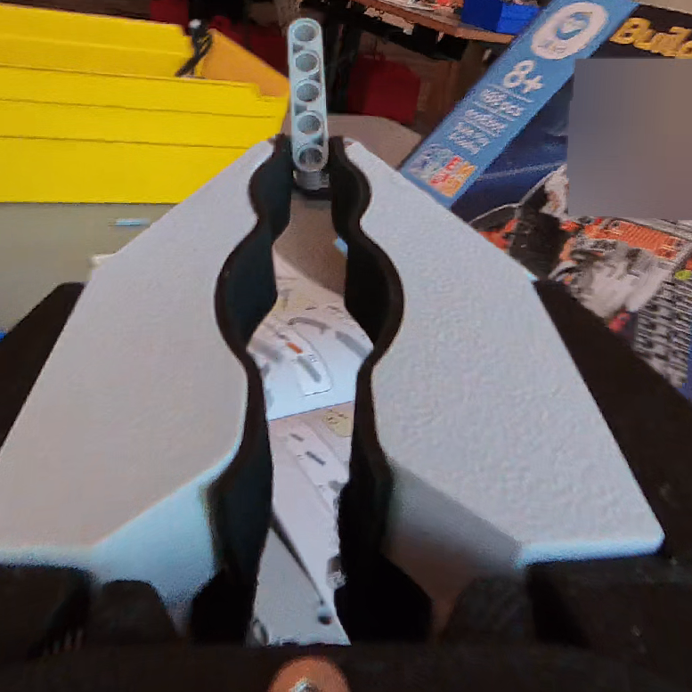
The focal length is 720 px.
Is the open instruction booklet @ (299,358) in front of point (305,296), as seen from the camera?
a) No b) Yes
b
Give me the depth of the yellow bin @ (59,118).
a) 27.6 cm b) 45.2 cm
b
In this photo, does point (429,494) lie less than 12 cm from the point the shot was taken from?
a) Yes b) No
a
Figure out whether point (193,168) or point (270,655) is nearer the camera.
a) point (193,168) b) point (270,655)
b
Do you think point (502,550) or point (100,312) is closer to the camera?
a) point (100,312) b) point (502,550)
b
